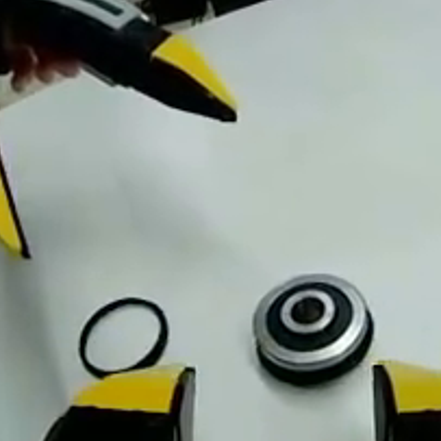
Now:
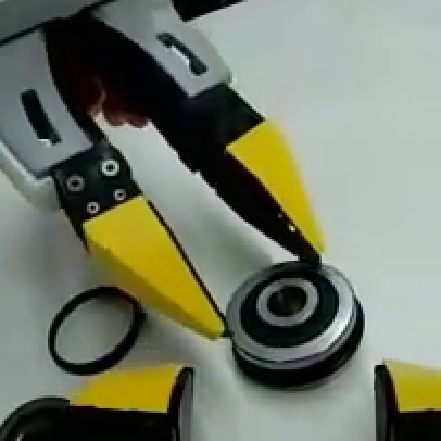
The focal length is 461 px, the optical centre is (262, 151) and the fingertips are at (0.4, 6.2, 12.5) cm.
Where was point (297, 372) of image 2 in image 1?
[314, 373]
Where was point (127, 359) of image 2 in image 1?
[153, 365]
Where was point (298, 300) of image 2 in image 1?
[317, 310]
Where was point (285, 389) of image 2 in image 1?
[300, 389]
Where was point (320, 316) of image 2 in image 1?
[336, 324]
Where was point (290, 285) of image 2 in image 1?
[309, 296]
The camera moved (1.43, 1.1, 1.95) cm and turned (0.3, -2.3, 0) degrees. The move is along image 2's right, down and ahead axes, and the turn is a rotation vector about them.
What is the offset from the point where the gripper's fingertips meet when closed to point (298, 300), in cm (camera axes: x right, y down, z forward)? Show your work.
Same point in image 1: (317, 310)
Lens distortion: small
With the camera's turn undone = (317, 310) rotated by (-0.3, 2.3, 0) degrees = (336, 314)
Disparity in x = 336 - 298 = 38 px
Pixels from centre = 336 - 262 = 74 px
Depth = (focal length * move right - pixels from centre * move ahead) / disparity = (461 * 1.43 - 74 * 1.95) / 38 = (659.23 - 144.3) / 38 = 514.93 / 38 = 13.6 cm
Right of the camera ~ 1.1 cm
Down from the camera ~ 4.6 cm
Offset = (right, down, depth) - fingertips = (1.1, 4.6, 13.6) - (0.4, 6.2, 12.5) = (0.7, -1.6, 1.1) cm
Between the fingers? maybe
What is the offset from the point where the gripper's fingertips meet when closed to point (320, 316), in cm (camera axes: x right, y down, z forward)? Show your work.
Same point in image 1: (336, 324)
Lens distortion: noticeable, but triangulation still works here
With the camera's turn undone = (336, 324) rotated by (-0.3, 2.3, 0) degrees = (355, 328)
Disparity in x = 355 - 320 = 35 px
Pixels from centre = 355 - 262 = 93 px
Depth = (focal length * move right - pixels from centre * move ahead) / disparity = (461 * 1.43 - 93 * 1.95) / 35 = (659.23 - 181.35) / 35 = 477.88 / 35 = 13.7 cm
Right of the camera ~ 1.8 cm
Down from the camera ~ 5.2 cm
Offset = (right, down, depth) - fingertips = (1.8, 5.2, 13.7) - (0.4, 6.2, 12.5) = (1.4, -1.0, 1.2) cm
Between the fingers? maybe
